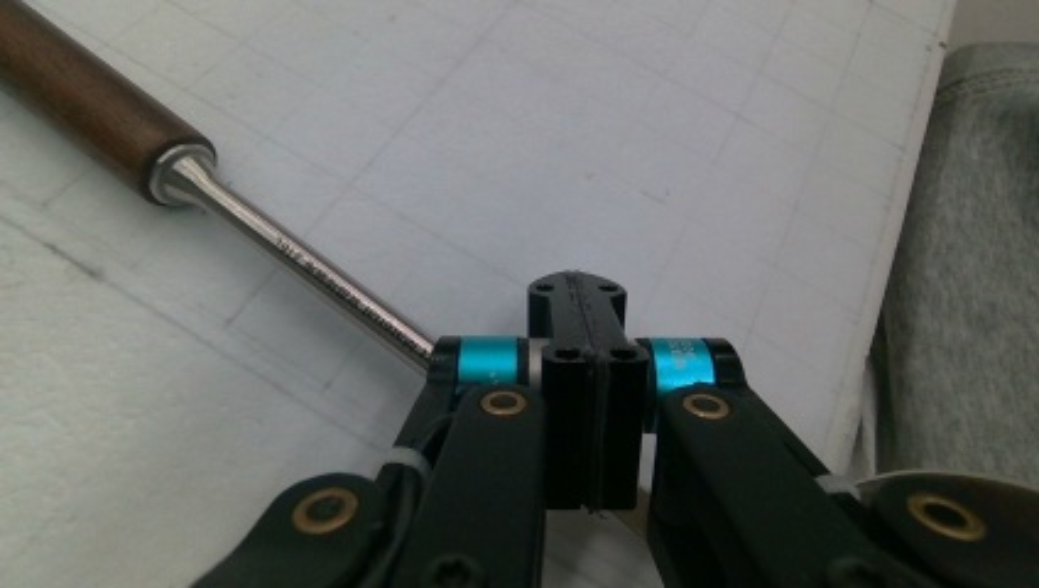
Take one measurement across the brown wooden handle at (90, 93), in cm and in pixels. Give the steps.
Actual size ≈ 1.6 cm
Endpoints: (63, 129), (110, 69)
Size in pixels = √((110 − 63)² + (129 − 69)²) = 76 px
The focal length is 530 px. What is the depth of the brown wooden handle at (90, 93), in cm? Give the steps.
Distance from the camera = focal length × actual size ÷ size in pixels = 530 × 1.6 ÷ 76 = 11.2 cm
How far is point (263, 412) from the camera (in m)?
0.099
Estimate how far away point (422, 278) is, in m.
0.115
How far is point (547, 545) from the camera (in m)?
0.097
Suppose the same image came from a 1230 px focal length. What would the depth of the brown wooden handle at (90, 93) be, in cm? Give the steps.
Distance from the camera = focal length × actual size ÷ size in pixels = 1230 × 1.6 ÷ 76 = 25.9 cm
